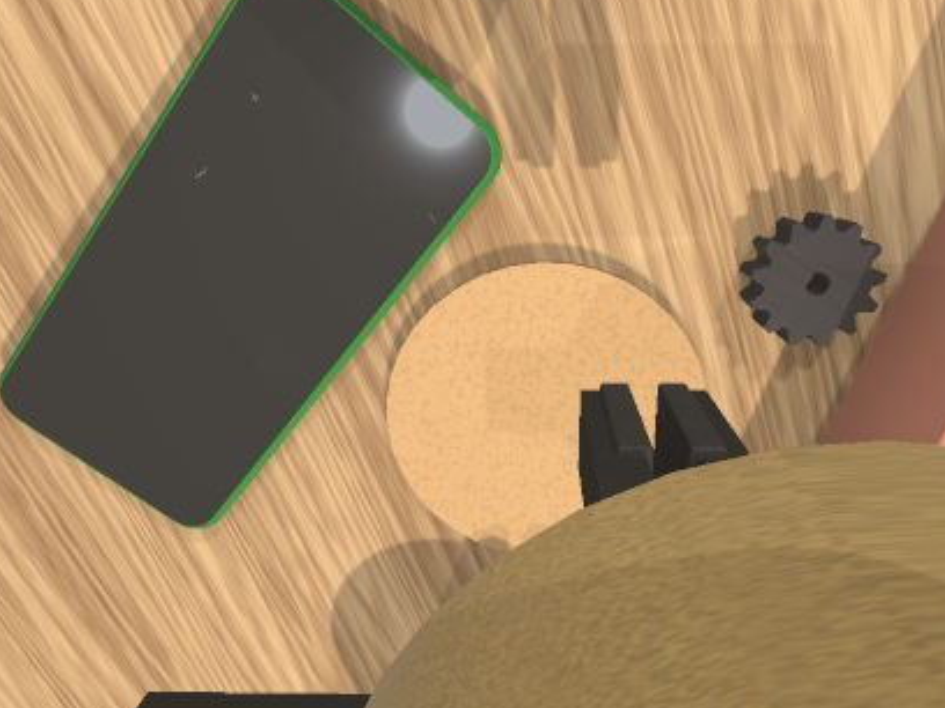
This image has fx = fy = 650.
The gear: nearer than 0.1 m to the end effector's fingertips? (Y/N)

Y

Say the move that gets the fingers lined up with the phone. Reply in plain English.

That's 0.09 m to the left and 0.03 m up.

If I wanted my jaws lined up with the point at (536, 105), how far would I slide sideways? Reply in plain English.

About 0.02 m to the left.

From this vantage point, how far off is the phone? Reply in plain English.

Estimated at 0.16 m.

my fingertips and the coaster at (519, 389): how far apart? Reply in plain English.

0.05 m, roughly.

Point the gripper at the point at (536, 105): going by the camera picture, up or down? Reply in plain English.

I'd say up.

